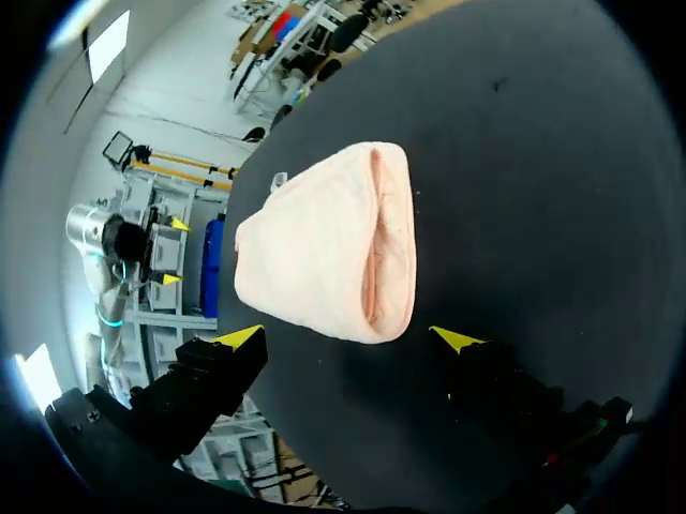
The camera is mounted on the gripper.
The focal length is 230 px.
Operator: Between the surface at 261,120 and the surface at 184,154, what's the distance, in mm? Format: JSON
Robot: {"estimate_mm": 984}
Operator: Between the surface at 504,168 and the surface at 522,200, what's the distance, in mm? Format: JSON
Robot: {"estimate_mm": 27}
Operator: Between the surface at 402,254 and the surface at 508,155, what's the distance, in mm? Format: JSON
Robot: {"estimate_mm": 111}
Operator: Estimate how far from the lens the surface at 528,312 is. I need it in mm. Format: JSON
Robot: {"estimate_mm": 101}
